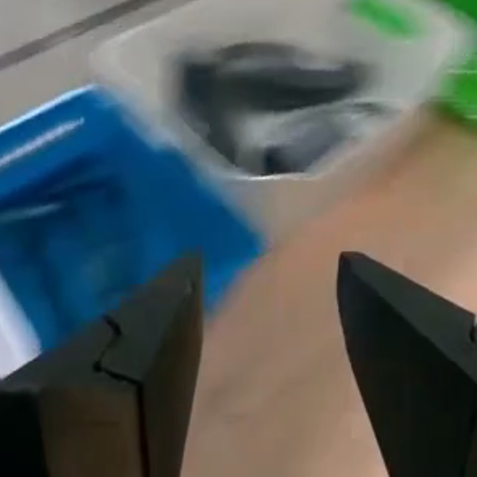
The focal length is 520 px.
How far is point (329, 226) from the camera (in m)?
0.322
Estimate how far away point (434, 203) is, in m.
0.335
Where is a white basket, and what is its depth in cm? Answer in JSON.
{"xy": [281, 7], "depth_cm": 38.4}
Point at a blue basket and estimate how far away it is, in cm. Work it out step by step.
Location: (84, 202)
Edges: (5, 279), (186, 161)
Size in pixels = √((186 − 5)² + (279 − 161)²) = 216 px
Actual size ≈ 12.1 cm
Distance from the camera = focal length × actual size / size in pixels = 520 × 12.1 / 216 = 29.1 cm
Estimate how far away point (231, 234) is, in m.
0.258
